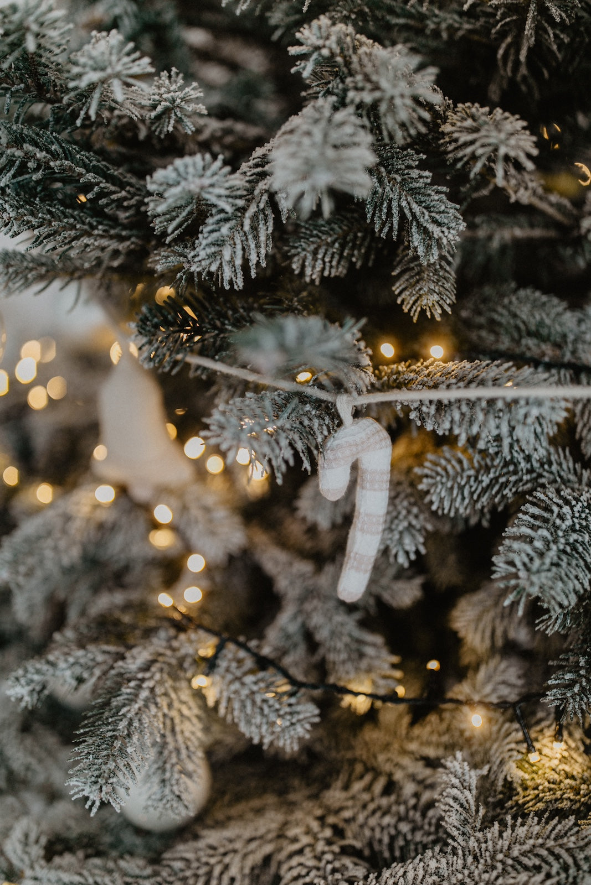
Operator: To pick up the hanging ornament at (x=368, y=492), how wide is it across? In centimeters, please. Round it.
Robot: 3 cm
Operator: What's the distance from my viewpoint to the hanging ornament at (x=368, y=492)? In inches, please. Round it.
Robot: 13 in
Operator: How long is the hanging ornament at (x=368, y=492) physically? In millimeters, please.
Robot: 102 mm
